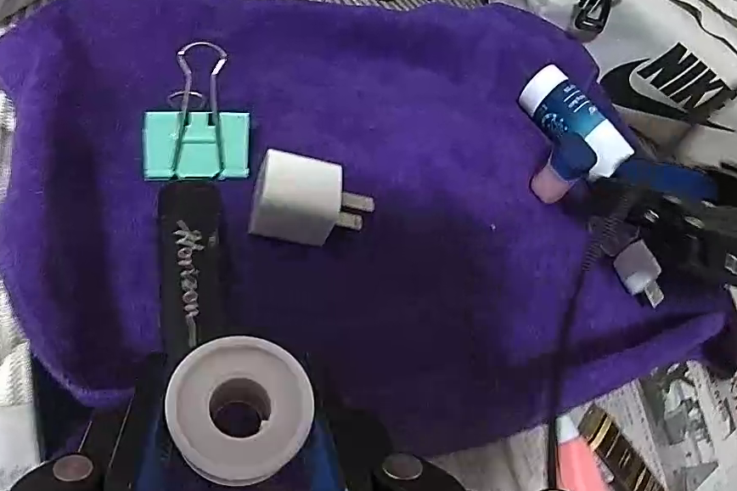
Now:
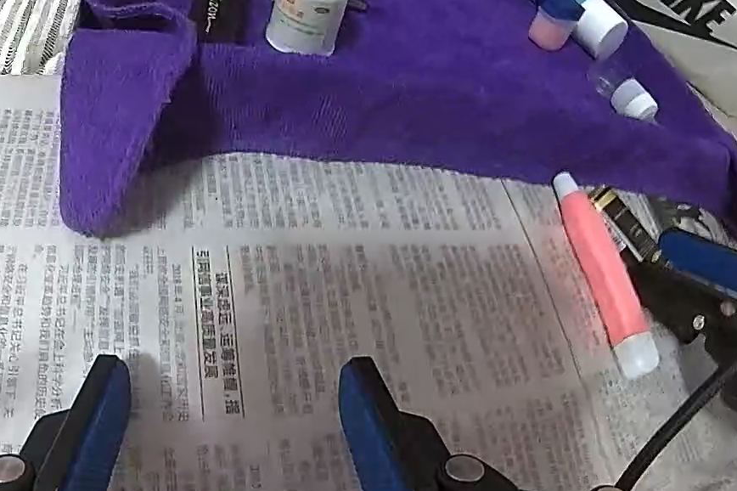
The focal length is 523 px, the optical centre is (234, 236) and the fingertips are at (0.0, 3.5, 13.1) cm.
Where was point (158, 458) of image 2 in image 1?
out of view
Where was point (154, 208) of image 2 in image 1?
out of view
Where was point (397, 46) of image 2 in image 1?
[399, 264]
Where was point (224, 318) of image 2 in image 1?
out of view
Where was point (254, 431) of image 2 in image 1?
out of view
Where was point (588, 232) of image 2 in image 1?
[581, 488]
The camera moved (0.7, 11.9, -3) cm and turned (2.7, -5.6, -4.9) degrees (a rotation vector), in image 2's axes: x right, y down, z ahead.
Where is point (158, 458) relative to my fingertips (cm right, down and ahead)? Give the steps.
Match in image 1: out of view, so can't triangulate
Depth ≈ 11.5 cm
Right of the camera ≈ -1.8 cm
Down from the camera ≈ 5.2 cm
Offset = (right, down, depth) - fingertips = (-1.8, 5.2, 11.5) - (0.0, 3.5, 13.1) = (-1.8, 1.7, -1.6) cm
Between the fingers? maybe
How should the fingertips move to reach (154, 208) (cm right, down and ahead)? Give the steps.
Match in image 1: out of view, so can't triangulate
Depth ≈ 15.8 cm
Right of the camera = (x - centre x) · depth / focal length = (154 - 234) · 15.8 / 523 = -2.4 cm
Down from the camera = (y - centre y) · depth / focal length = (208 - 236) · 15.8 / 523 = -0.8 cm
Offset = (right, down, depth) - fingertips = (-2.4, -0.8, 15.8) - (0.0, 3.5, 13.1) = (-2.4, -4.3, 2.7) cm
Between the fingers? no
